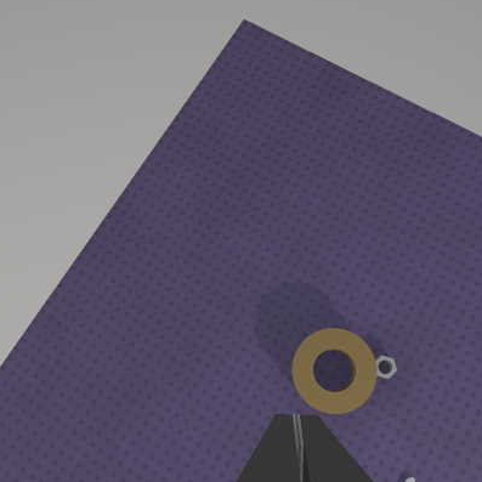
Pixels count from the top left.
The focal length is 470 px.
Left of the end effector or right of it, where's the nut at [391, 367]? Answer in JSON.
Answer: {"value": "right"}
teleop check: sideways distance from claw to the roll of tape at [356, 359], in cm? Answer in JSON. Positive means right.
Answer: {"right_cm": 5.8}
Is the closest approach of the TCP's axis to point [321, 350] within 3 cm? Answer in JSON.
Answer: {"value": false}
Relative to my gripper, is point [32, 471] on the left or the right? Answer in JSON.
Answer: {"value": "left"}
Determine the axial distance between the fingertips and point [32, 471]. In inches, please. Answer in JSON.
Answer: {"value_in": 7.2}
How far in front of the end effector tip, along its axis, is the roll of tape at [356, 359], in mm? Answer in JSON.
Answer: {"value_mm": 194}
